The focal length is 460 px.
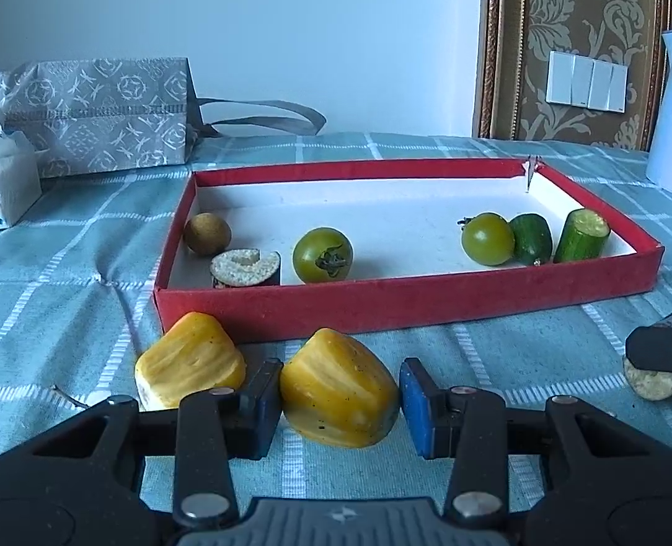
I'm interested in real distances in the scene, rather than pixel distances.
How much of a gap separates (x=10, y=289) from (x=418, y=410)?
0.281 meters

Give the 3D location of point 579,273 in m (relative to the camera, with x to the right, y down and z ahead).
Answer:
(0.140, 0.001, 0.241)

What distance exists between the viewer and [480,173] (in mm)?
408

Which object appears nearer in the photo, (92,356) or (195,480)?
(195,480)

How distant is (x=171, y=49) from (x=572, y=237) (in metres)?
0.675

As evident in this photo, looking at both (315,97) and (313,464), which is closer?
(313,464)

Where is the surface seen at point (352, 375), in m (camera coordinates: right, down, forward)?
(0.005, 0.030, 0.133)

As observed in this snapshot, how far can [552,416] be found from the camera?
0.279 feet

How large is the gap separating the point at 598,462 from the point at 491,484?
0.019m

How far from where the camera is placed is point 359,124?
0.761 metres

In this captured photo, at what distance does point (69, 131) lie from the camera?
42.5cm

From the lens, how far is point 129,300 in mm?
257

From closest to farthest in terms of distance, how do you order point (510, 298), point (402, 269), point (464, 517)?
point (464, 517) → point (510, 298) → point (402, 269)

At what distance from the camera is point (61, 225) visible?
35.0 centimetres

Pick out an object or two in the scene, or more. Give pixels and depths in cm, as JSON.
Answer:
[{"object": "tabletop", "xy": [38, 279], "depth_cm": 27.2}, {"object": "green tomato", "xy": [322, 256], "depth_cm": 24.9}, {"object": "white floor", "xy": [409, 232], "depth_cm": 33.8}, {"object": "grey patterned bag", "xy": [99, 118], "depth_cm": 43.5}, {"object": "cut cucumber chunk", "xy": [582, 235], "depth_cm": 27.3}, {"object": "small brown round fruit", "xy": [206, 233], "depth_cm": 28.9}]

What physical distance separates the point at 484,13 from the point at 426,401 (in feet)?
2.231

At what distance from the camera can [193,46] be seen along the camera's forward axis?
67.1 centimetres

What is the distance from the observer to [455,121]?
745 millimetres
